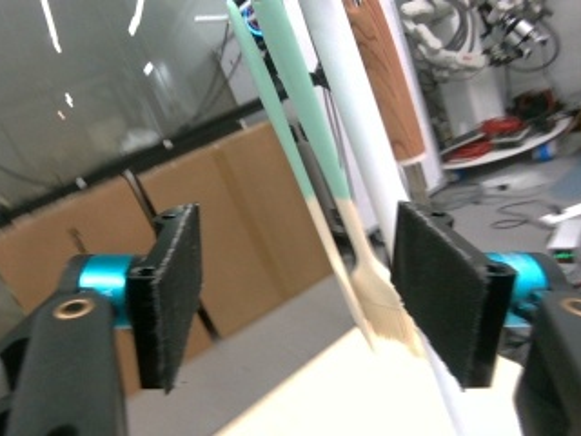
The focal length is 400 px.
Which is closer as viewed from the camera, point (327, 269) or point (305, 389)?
point (305, 389)

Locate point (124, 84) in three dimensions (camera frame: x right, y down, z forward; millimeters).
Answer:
(-1035, -832, 2369)

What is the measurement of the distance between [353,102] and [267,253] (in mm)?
1830

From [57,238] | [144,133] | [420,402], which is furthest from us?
[144,133]

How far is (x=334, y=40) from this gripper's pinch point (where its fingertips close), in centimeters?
12.3

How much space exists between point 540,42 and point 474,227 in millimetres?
1316

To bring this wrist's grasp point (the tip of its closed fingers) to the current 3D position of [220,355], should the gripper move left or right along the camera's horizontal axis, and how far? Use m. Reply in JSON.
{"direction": "left", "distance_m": 0.339}

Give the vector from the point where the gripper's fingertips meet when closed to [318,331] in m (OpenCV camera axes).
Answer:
(0.123, 0.501, 1.666)

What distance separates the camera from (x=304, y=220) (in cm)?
208.8

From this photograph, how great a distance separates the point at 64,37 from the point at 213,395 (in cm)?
212.3

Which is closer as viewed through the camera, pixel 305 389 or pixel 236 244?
pixel 305 389

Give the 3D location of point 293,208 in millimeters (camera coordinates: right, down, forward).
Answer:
(10, -52, 2050)

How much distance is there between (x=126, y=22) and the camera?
233.2cm

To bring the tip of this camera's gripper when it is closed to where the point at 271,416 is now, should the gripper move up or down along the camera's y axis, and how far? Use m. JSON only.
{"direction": "down", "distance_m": 0.258}

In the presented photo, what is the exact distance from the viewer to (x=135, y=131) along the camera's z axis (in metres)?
2.430

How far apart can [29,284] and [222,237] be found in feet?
2.767

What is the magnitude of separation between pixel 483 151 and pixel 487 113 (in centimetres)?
31.6

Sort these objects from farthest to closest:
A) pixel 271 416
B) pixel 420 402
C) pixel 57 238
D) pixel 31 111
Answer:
pixel 31 111
pixel 57 238
pixel 271 416
pixel 420 402

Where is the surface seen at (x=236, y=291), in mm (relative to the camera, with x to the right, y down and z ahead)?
(-270, 367, 1959)

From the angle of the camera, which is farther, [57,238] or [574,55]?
[574,55]

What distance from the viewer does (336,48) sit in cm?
19.3

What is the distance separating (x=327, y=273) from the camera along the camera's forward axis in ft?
7.165

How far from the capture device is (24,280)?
4.999 feet

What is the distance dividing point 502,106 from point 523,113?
5.72 inches

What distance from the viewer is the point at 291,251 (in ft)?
6.788

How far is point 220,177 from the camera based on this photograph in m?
1.863

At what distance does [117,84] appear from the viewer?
2349 millimetres
